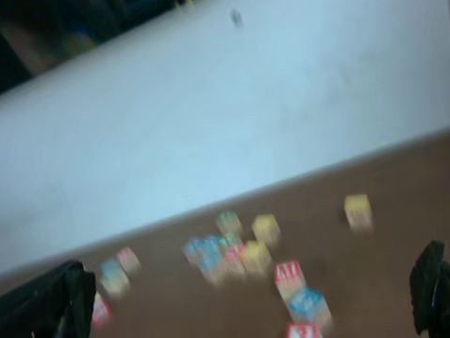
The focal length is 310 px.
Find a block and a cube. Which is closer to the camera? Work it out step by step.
Block: pixel (290, 280), depth: about 36.4 cm
Cube: pixel (266, 229), depth: about 48.3 cm
Depths: 36.4 < 48.3
Answer: block
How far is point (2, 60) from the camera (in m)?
0.63
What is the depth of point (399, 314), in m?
0.31
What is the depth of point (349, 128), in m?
0.61
